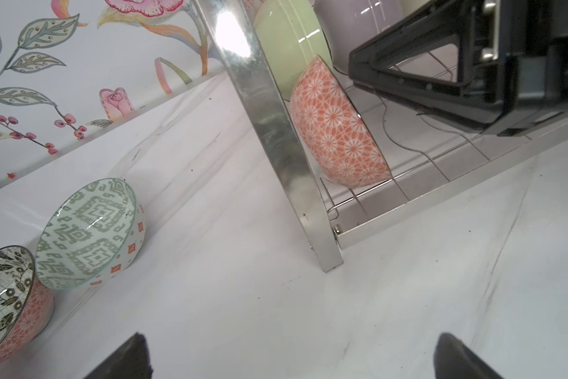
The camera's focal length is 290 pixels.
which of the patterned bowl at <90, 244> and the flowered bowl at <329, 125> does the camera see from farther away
patterned bowl
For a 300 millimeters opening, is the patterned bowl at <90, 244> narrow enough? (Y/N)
Y
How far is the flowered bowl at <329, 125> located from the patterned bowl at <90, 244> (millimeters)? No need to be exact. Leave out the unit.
324
